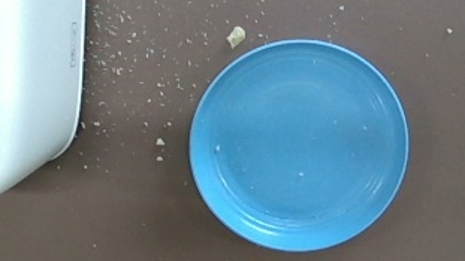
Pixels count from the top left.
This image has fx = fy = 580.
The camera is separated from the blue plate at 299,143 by 542 mm.
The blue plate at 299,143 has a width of 198 mm.
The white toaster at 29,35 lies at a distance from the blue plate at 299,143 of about 261 mm.
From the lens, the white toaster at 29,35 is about 389 mm away.
